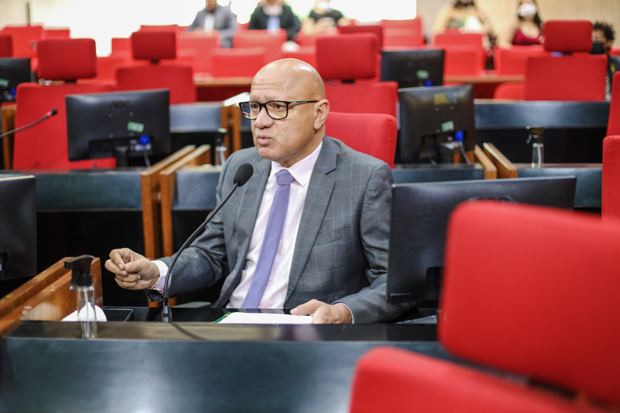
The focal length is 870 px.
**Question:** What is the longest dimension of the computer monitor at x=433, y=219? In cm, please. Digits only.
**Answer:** 38

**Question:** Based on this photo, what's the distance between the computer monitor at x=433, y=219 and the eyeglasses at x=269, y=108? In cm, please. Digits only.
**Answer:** 68

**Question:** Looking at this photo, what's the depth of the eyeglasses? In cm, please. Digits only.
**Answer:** 216

